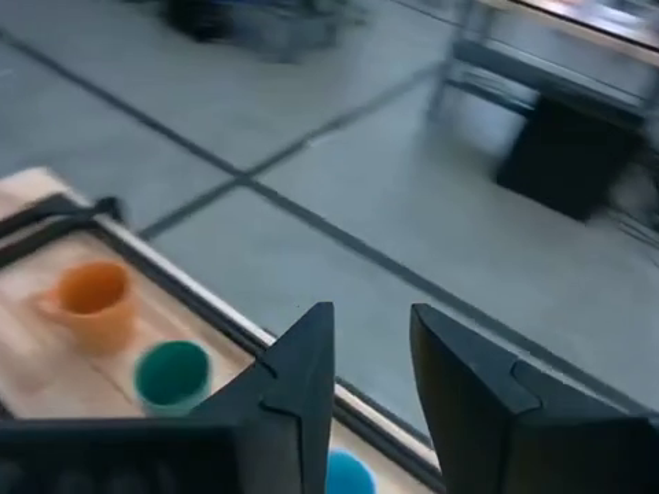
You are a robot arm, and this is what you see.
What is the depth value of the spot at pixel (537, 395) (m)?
The range from the camera to the spot at pixel (537, 395) is 0.065 m.

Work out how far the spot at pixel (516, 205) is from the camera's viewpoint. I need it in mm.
The spot at pixel (516, 205) appears at a camera distance of 2463 mm.

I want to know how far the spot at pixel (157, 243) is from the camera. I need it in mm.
In this image, the depth of the spot at pixel (157, 243) is roughly 1850 mm.

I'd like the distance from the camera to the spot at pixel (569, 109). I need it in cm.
The spot at pixel (569, 109) has a depth from the camera of 214.8 cm.

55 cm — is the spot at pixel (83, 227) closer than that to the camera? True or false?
false

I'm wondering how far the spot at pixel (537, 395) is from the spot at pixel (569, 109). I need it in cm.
The straight-line distance between the spot at pixel (569, 109) and the spot at pixel (537, 395) is 247.6 cm.

